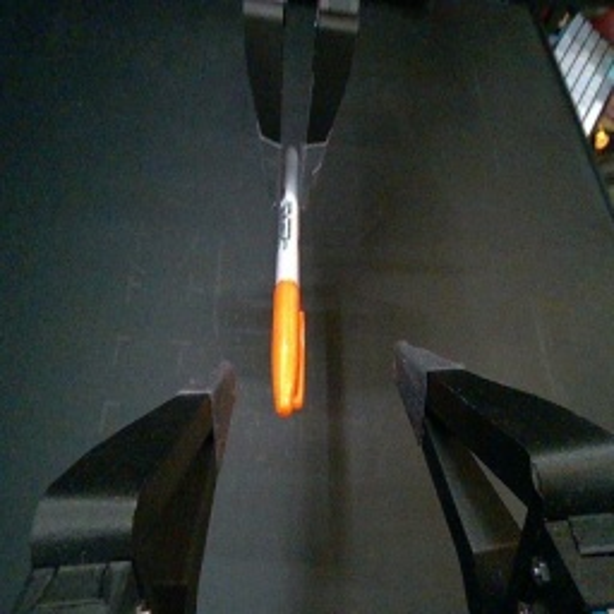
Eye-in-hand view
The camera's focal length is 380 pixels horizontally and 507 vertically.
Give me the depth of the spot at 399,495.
about 26.0 cm
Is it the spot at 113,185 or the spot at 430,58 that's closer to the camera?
the spot at 113,185
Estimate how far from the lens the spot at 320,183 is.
about 35.3 cm
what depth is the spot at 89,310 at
about 29.8 cm
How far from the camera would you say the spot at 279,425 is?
about 27.3 cm
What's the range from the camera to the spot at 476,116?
about 39.3 cm
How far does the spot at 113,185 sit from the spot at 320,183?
about 19.0 cm
